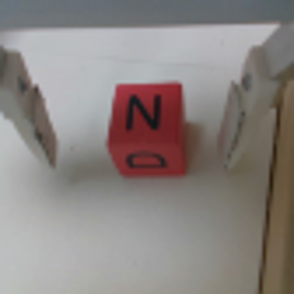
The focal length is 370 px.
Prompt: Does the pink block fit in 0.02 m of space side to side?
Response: nope

